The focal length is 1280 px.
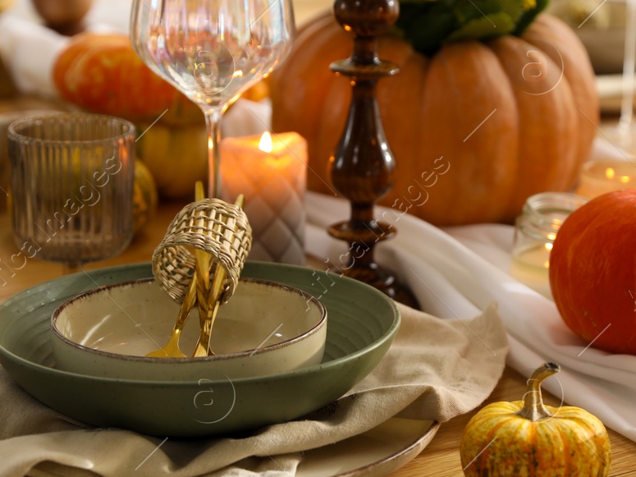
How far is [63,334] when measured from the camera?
2.61 feet

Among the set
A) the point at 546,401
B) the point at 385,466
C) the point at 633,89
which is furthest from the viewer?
the point at 633,89

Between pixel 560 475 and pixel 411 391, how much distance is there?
0.37 ft

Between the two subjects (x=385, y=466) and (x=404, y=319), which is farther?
(x=404, y=319)

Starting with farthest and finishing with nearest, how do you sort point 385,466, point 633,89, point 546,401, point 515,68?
point 633,89 > point 515,68 > point 546,401 > point 385,466

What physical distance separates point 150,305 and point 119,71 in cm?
53

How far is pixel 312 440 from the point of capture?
0.76 meters

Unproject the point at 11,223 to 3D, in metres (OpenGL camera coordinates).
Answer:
(-0.29, 0.01, -1.23)

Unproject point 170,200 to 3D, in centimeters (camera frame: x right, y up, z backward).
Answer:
(-15, 4, -134)

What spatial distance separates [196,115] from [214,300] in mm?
511

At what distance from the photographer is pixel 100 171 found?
1.07m

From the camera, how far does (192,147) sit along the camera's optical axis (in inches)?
51.3

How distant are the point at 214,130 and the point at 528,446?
1.36 feet

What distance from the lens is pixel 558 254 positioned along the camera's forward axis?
95cm

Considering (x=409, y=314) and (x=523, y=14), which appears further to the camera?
(x=523, y=14)

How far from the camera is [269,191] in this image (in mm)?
1114

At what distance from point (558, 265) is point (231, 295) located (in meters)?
0.25

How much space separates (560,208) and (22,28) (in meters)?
0.93

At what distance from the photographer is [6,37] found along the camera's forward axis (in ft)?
5.70

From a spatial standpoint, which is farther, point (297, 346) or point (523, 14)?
point (523, 14)

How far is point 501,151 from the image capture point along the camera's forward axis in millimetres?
1213

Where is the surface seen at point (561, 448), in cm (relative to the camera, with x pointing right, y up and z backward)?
(14, -12, -73)

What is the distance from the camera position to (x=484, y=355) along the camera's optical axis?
0.91 m
